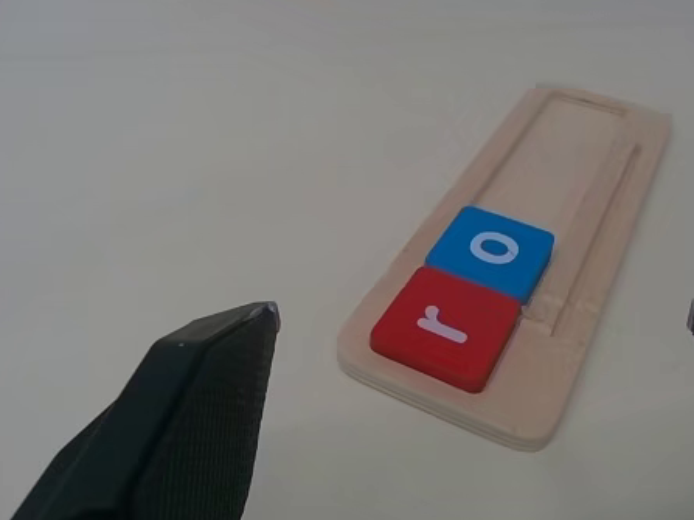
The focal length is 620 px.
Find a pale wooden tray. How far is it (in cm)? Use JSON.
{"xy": [569, 165], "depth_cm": 23.2}
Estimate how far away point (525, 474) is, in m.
0.145
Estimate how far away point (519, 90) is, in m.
0.273
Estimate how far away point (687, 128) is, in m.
0.261
